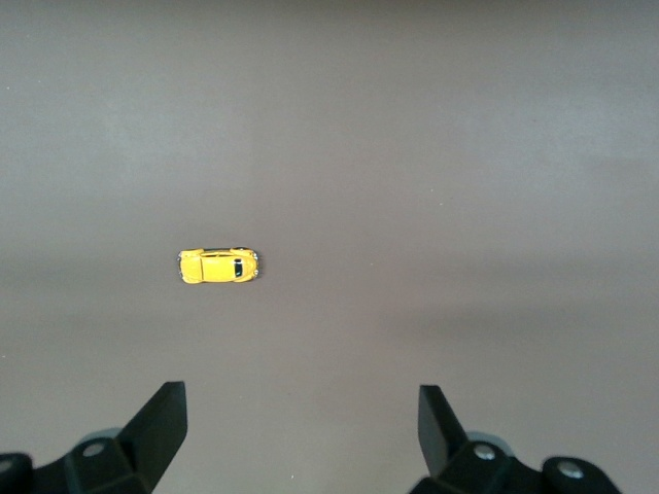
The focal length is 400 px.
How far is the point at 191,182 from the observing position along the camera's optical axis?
54.8cm

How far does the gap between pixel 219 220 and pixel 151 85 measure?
0.650 ft

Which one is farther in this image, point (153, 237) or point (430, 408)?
point (153, 237)

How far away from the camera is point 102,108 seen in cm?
53.0

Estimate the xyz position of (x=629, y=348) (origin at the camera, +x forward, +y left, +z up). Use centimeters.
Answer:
(58.4, -44.0, -14.8)

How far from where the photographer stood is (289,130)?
1.757ft

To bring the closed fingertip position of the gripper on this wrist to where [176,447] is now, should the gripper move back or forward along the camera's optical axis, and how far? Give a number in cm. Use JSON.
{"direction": "back", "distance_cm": 1.9}

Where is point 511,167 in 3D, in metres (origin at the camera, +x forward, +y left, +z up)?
(0.543, -0.245, 0.112)

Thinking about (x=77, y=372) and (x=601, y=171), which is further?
(x=77, y=372)

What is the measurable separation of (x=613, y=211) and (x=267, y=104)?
0.501 meters

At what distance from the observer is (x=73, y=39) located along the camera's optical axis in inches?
20.33

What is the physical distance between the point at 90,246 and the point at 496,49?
618mm

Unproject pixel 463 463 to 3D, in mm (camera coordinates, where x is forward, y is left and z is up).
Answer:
(101, -34, -55)

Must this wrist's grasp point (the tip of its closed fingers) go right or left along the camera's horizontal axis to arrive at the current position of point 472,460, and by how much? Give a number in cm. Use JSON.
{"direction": "right", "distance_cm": 4.7}

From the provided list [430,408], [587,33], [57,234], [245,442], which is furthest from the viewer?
[245,442]

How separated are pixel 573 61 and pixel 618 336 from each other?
1.296 feet

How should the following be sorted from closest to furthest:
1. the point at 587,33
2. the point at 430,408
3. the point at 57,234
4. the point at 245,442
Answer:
the point at 430,408
the point at 587,33
the point at 57,234
the point at 245,442

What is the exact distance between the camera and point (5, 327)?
0.581m

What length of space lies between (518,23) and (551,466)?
57.3 cm

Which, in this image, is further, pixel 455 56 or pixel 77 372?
pixel 77 372

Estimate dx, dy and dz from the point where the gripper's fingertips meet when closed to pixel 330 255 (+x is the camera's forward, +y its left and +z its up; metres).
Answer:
(0.400, -0.008, 0.050)

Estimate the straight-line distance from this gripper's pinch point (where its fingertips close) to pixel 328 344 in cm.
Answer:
42.9

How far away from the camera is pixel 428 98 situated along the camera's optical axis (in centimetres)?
52.8

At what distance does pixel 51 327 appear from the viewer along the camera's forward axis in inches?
22.88

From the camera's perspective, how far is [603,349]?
58.5cm

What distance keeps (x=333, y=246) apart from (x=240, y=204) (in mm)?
141

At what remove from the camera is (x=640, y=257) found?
56.3 cm
